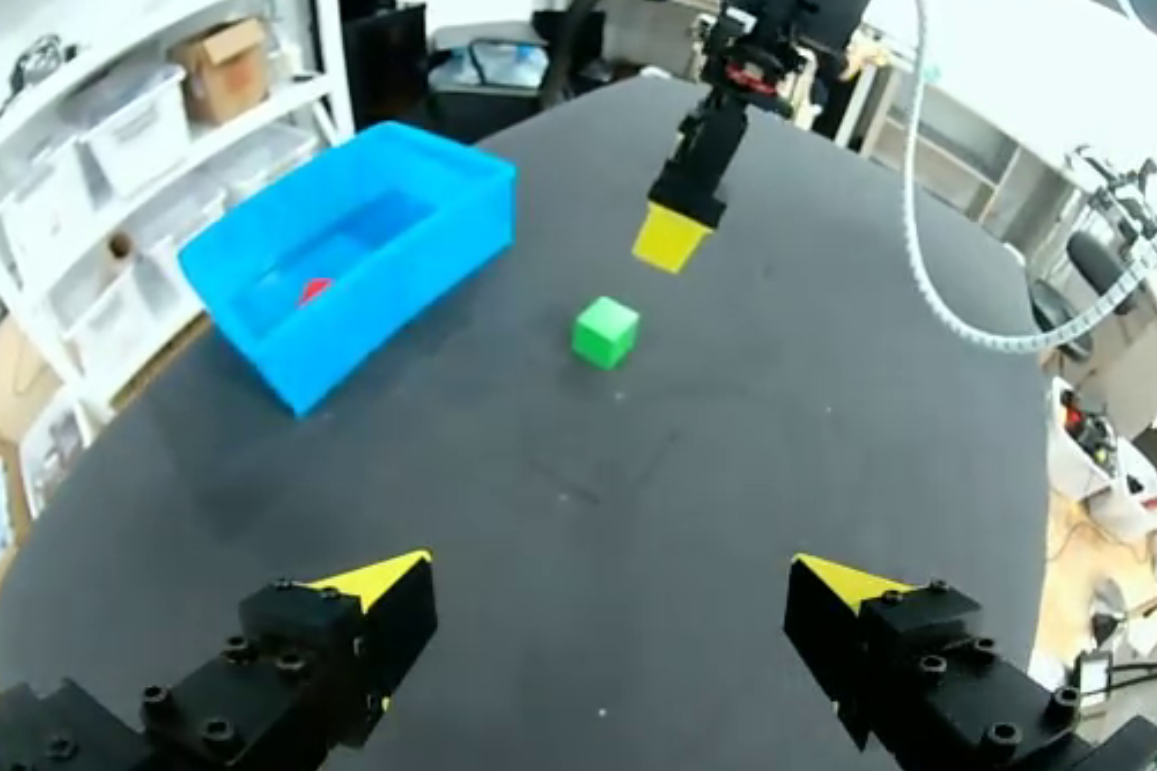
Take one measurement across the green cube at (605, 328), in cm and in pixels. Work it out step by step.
Actual size ≈ 4.4 cm
Endpoints: (589, 361), (619, 301)
Size in pixels = √((619 - 589)² + (361 - 301)²) = 67 px
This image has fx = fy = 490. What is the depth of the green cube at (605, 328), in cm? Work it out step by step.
Depth = focal length × actual size / size in pixels = 490 × 4.4 / 67 = 32.2 cm
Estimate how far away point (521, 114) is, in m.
1.085
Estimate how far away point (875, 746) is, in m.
0.187
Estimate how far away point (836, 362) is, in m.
0.355
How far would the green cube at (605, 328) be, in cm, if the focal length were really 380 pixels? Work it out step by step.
Depth = focal length × actual size / size in pixels = 380 × 4.4 / 67 = 25.0 cm
